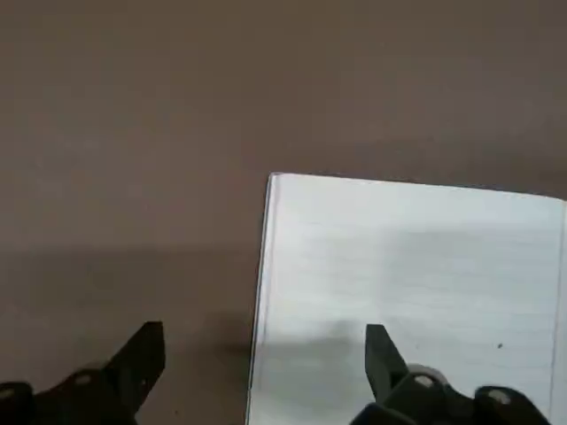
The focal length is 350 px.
[request] From where this photo was taken, how far away is the surface at 267,312, in mm? Number only.
[reply] 172
[request] how far away is the surface at 544,94 from the camera in this shot
In mm, please. Number only.
[reply] 175
[request] What is the distance between the camera and the surface at 79,192, in mm? Number only.
[reply] 182
